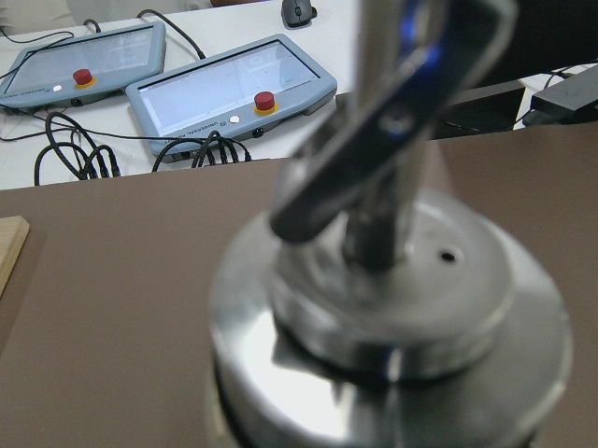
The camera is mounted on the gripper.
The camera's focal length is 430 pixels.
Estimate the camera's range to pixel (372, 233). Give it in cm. 10.7 cm
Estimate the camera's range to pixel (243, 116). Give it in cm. 62.2 cm
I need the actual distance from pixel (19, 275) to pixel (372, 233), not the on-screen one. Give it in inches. 14.6 in
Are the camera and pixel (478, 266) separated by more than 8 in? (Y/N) N
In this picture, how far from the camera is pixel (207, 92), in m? 0.679 m
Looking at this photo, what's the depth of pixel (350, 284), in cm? 11.0 cm
